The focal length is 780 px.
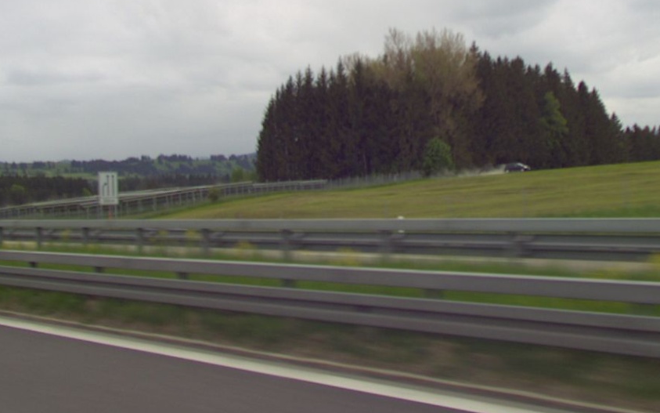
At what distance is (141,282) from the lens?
33.4ft

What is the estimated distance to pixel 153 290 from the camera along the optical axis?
401 inches

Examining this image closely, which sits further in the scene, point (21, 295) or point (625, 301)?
point (21, 295)

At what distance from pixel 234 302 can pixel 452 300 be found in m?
2.49

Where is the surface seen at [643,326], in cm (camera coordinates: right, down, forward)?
(239, 89, 592)

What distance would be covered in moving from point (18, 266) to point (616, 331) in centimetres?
1107

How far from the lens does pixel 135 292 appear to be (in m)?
10.4

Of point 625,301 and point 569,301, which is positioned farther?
point 569,301

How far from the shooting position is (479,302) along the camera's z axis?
27.0 feet

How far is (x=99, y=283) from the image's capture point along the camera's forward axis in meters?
11.0

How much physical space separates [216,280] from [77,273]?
2.12m

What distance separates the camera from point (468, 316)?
7.04 m

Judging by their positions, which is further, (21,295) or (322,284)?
(21,295)

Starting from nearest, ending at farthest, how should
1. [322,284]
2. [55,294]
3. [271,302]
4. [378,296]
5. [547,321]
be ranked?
[547,321], [378,296], [271,302], [322,284], [55,294]

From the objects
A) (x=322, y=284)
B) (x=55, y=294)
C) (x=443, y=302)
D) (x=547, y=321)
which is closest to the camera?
(x=547, y=321)

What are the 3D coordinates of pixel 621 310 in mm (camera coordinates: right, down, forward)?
(2254, 786, 6028)

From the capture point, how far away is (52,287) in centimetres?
1175

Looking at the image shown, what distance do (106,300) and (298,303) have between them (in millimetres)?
3802

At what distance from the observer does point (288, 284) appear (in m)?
8.93

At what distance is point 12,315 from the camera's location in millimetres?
11774

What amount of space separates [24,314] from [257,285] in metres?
4.83

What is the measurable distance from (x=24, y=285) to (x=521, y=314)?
28.1 ft

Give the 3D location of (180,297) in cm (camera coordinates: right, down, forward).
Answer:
(-185, 110, 969)
